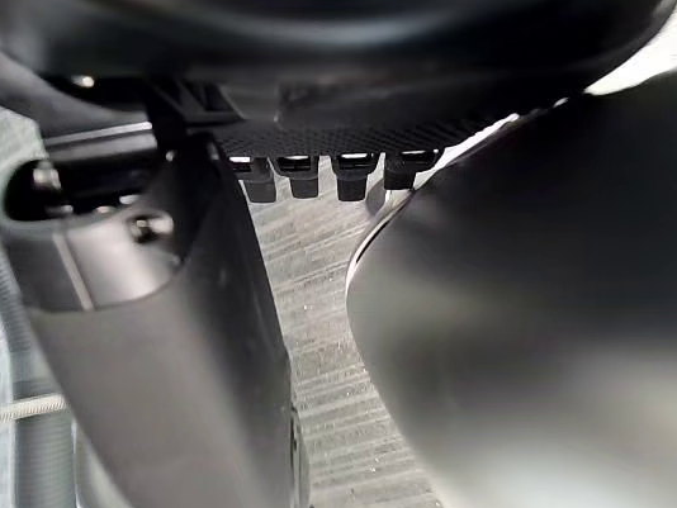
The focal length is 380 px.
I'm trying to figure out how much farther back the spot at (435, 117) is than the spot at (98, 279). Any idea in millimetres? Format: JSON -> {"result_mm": 25}
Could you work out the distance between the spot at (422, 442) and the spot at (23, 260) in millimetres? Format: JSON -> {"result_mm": 70}
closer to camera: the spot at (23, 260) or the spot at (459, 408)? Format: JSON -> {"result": "spot at (23, 260)"}
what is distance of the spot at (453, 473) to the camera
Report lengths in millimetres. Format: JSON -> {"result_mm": 67}
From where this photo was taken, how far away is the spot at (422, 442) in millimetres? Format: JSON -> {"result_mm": 74}
